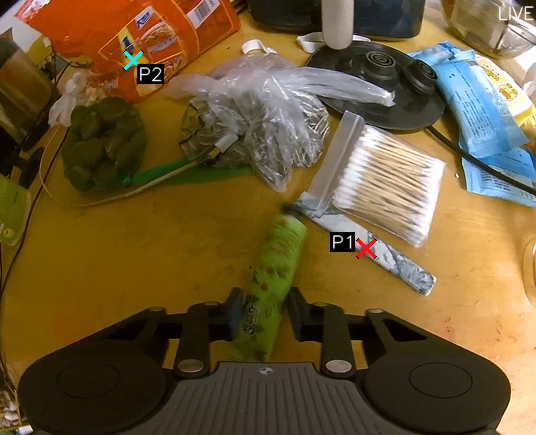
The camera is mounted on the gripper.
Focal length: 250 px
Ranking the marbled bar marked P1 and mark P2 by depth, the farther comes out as mark P2.
